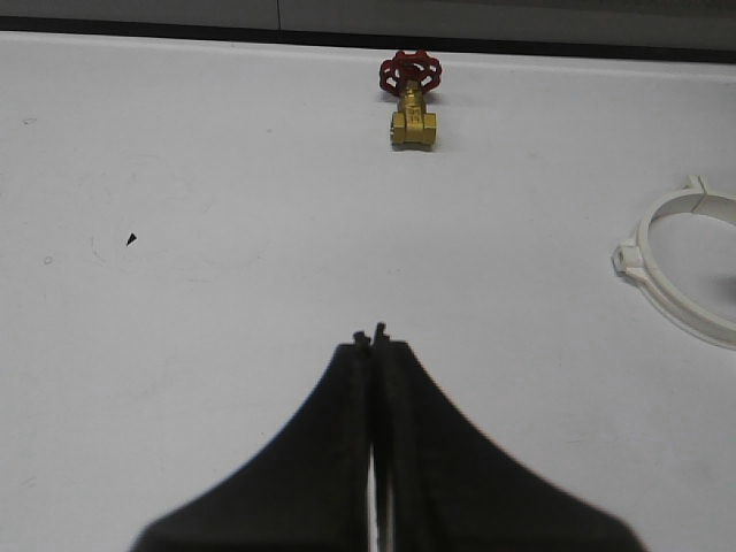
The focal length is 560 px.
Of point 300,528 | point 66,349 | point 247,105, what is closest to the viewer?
point 300,528

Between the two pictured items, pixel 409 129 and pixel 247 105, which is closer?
pixel 409 129

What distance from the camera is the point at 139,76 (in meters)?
0.486

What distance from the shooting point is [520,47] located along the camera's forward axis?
0.540 m

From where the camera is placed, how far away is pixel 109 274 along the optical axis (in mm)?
367

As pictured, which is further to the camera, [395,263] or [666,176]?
[666,176]

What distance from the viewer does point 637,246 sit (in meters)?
0.387

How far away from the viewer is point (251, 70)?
50.0cm

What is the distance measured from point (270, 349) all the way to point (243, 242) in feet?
0.278

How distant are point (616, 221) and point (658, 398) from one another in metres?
0.137

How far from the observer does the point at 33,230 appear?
38.4 cm

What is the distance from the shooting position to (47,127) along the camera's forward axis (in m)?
0.443

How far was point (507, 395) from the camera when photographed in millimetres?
334

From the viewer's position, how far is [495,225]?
41.1cm

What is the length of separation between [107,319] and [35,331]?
41 millimetres

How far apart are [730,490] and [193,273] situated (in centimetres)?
33.9

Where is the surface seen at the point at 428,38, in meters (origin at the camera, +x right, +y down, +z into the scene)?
(0.056, -0.200, 0.536)

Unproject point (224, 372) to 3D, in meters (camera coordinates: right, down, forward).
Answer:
(-0.085, 0.071, 0.333)

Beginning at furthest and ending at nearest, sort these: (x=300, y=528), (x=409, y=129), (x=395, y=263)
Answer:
(x=409, y=129) → (x=395, y=263) → (x=300, y=528)

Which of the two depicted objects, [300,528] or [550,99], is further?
[550,99]

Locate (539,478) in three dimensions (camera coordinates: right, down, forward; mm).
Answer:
(22, 29, 73)

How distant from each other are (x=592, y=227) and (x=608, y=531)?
1.258 ft

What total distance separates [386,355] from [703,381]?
312 mm
